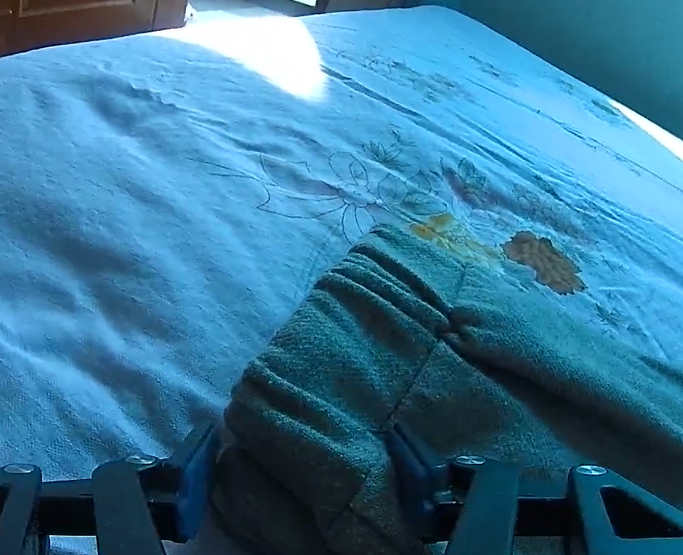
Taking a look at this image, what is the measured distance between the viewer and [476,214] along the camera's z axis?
0.37 meters

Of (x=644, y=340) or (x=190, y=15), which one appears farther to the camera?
(x=190, y=15)

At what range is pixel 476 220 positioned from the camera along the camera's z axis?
362 millimetres

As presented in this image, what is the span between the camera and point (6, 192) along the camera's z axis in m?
0.22

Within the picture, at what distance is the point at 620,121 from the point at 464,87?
42.4 cm

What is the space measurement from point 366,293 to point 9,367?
0.394 feet

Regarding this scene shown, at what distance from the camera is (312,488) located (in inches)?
4.92

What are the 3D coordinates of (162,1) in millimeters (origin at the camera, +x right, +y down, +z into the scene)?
(-720, -1155, 2005)

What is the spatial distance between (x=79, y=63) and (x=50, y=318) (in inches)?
10.11

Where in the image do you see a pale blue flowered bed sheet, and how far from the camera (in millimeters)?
(12, 236), 204 millimeters

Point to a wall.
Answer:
[674, 36]

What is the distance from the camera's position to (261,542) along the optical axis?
0.14 meters

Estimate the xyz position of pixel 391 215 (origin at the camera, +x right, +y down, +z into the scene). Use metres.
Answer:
(0.029, -0.036, 0.322)

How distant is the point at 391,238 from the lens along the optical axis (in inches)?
8.73

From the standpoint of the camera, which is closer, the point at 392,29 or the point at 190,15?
the point at 392,29

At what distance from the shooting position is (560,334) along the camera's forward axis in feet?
0.65

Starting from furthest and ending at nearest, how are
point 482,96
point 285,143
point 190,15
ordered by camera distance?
point 190,15 > point 482,96 > point 285,143

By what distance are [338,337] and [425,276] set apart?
0.06 m

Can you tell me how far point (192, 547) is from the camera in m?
0.13
